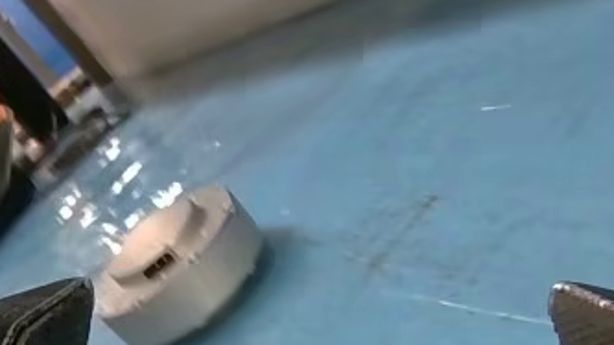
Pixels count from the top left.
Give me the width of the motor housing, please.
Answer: ~9.2 cm
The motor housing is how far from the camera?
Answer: ~36.8 cm
